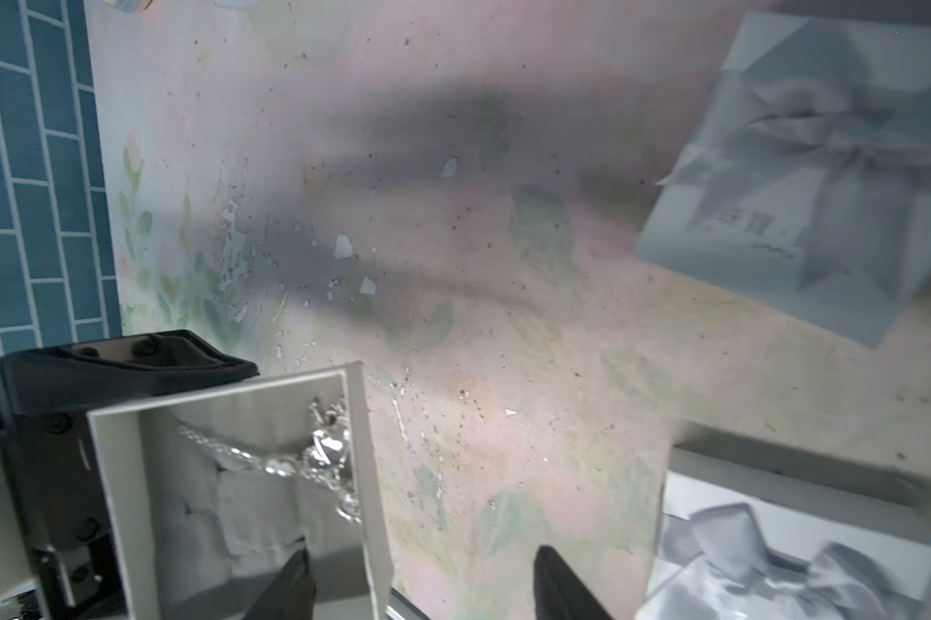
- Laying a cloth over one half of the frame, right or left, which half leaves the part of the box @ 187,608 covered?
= left
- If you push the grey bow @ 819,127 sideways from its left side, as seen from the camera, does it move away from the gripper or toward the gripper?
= away from the gripper
